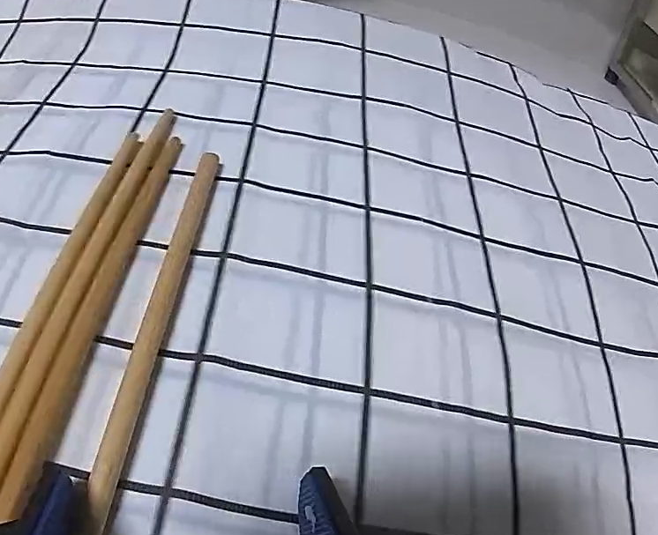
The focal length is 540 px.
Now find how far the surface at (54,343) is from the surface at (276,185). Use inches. ~4.0 in.
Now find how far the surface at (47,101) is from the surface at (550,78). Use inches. ~13.7 in.
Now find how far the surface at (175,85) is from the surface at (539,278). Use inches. ~6.9 in.
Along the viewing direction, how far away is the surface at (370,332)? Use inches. ~6.4 in.
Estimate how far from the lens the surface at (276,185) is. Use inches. ~7.8 in.
